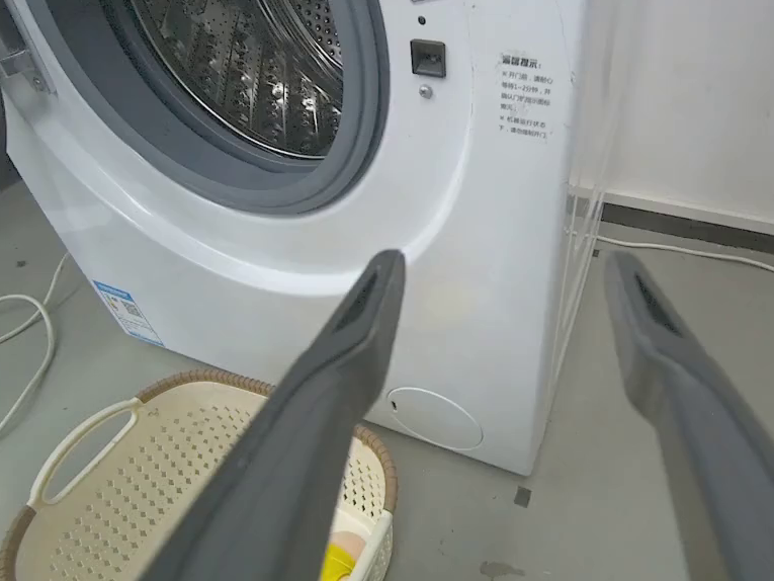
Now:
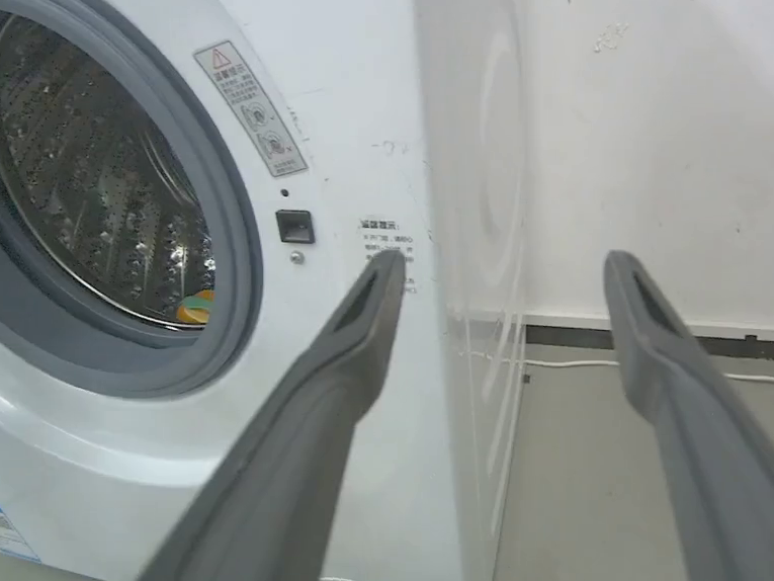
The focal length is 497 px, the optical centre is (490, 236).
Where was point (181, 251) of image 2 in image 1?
[282, 88]
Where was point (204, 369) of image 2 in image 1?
[325, 192]
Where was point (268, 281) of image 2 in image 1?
[392, 114]
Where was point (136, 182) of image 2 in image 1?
[239, 13]
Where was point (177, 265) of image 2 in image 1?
[278, 101]
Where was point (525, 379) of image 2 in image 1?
[595, 253]
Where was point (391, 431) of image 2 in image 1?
[494, 270]
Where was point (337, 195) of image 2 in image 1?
[481, 26]
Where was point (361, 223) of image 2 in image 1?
[502, 58]
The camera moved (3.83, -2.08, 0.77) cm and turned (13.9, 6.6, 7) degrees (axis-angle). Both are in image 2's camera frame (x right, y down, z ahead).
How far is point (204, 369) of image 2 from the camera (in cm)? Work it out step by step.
Match in image 1: (325, 192)
Lens distortion: small
Corrected for the turn = (325, 192) rotated by (-13.9, -6.6, -7) degrees = (259, 339)
Parallax in x = 259 − 204 = 55 px
Pixels from centre = 259 − 490 = -231 px
Depth = (focal length × move right − pixels from centre × move ahead) ÷ parallax = (497 × 3.83 − (-231) × 0.77) ÷ 55 = (1903.51 − (-177.87)) ÷ 55 = 2081.38 ÷ 55 = 37.8 cm
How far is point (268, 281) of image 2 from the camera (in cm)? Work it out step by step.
Match in image 1: (392, 114)
Lens distortion: small
Corrected for the turn = (392, 114) rotated by (-13.9, -6.6, -7) degrees = (327, 251)
Parallax in x = 327 − 268 = 59 px
Pixels from centre = 327 − 490 = -163 px
Depth = (focal length × move right − pixels from centre × move ahead) ÷ parallax = (497 × 3.83 − (-163) × 0.77) ÷ 59 = (1903.51 − (-125.51)) ÷ 59 = 2029.02 ÷ 59 = 34.4 cm
